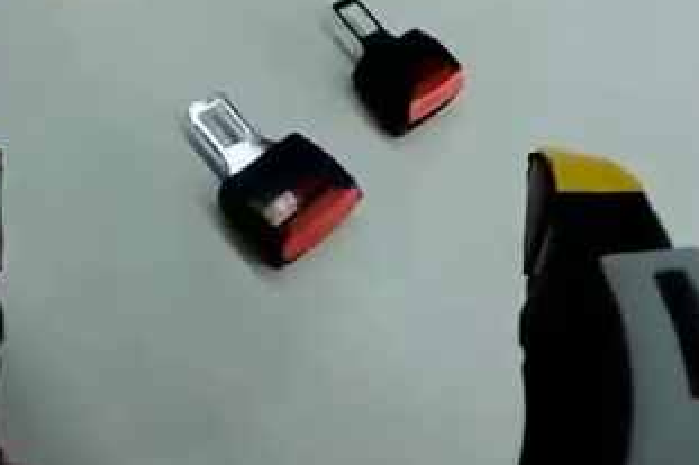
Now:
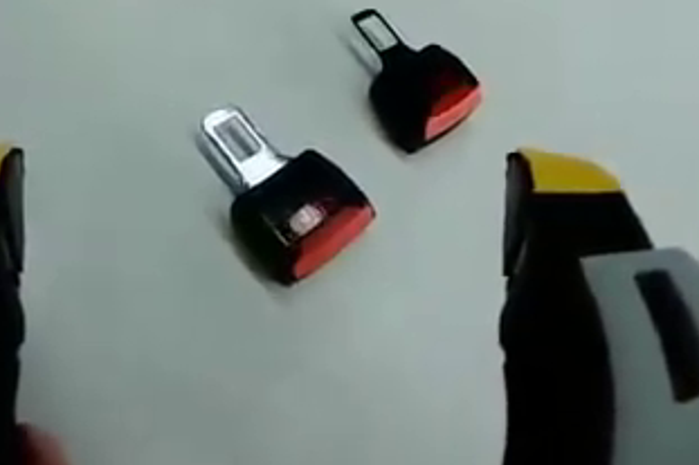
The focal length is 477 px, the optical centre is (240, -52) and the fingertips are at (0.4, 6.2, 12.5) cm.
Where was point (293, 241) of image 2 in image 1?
[280, 223]
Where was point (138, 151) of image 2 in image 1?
[124, 142]
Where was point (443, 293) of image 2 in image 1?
[434, 274]
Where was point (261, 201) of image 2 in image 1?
[247, 186]
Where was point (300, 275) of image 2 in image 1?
[288, 257]
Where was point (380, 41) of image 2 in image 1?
[362, 28]
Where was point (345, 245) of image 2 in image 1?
[332, 227]
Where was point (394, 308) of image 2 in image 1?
[382, 291]
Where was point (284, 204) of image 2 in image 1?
[269, 188]
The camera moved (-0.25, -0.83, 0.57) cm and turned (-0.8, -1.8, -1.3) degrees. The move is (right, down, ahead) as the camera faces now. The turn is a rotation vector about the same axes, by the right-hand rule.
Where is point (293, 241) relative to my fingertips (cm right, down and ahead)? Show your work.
Match in image 1: (280, 223)
Lens distortion: too large to triangulate
Depth by eye: about 16.5 cm
Right of the camera: about 2.1 cm
Down from the camera: about 11.8 cm
From the fingertips = (right, down, depth) - fingertips = (2.1, 11.8, 16.5) - (0.4, 6.2, 12.5) = (1.7, 5.6, 4.0) cm
Between the fingers? no
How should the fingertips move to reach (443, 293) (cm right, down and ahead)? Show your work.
Match in image 1: (434, 274)
Lens distortion: too large to triangulate
Depth by eye: about 16.6 cm
Right of the camera: about 9.6 cm
Down from the camera: about 16.3 cm
From the fingertips = (right, down, depth) - fingertips = (9.6, 16.3, 16.6) - (0.4, 6.2, 12.5) = (9.2, 10.1, 4.1) cm
Between the fingers? no
